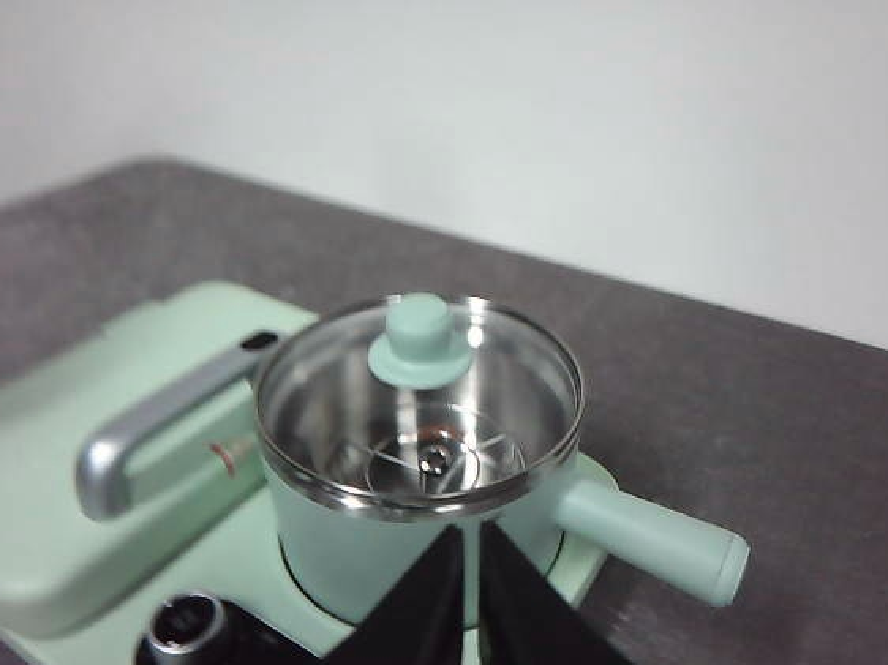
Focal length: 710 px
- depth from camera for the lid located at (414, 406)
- about 40.8 cm
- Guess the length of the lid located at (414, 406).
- about 15.7 cm
